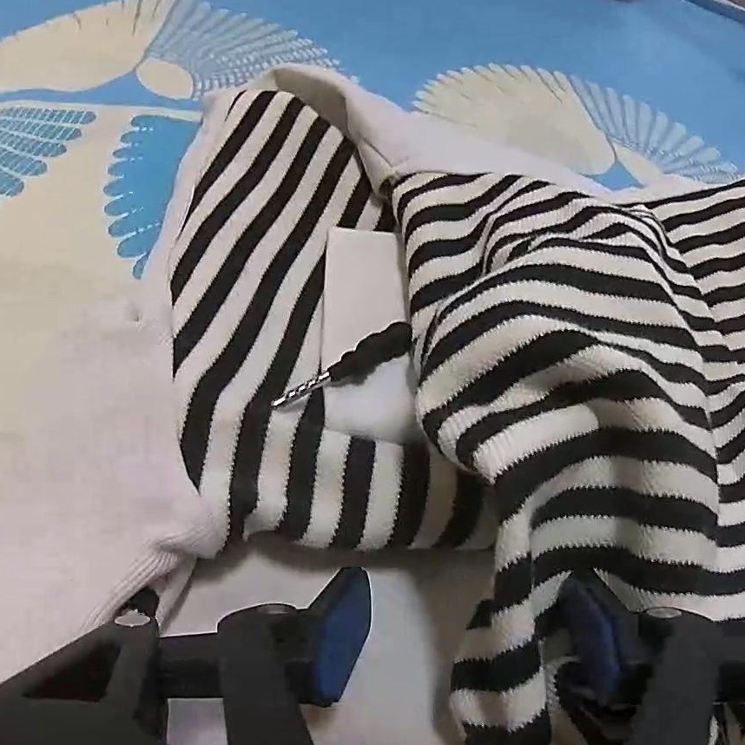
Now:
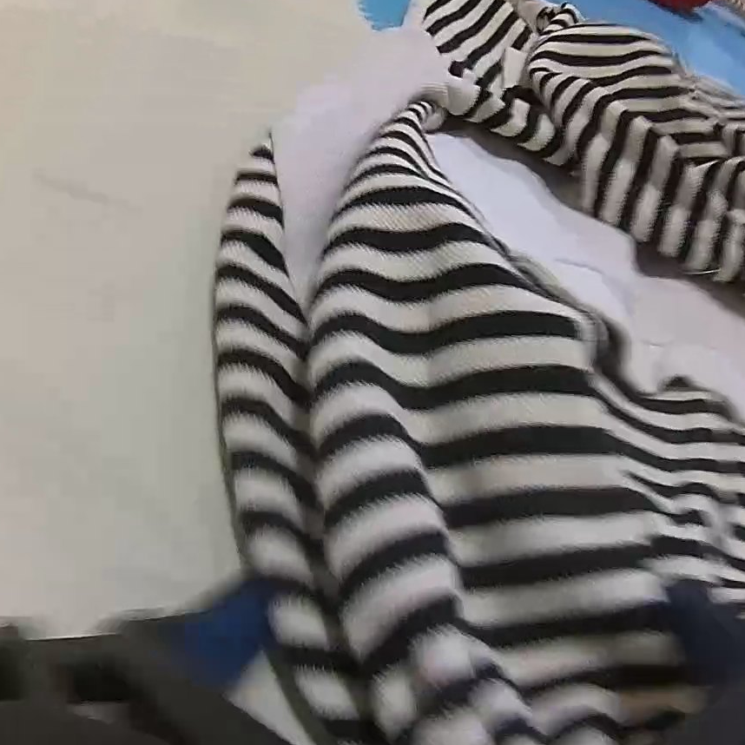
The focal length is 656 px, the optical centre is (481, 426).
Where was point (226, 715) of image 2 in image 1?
on the gripper
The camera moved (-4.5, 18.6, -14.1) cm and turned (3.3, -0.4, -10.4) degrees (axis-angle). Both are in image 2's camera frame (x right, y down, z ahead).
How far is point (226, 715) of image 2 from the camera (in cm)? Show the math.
Same point in image 1: it moves with the camera, so can't triangulate
Estimated depth ≈ 6.8 cm
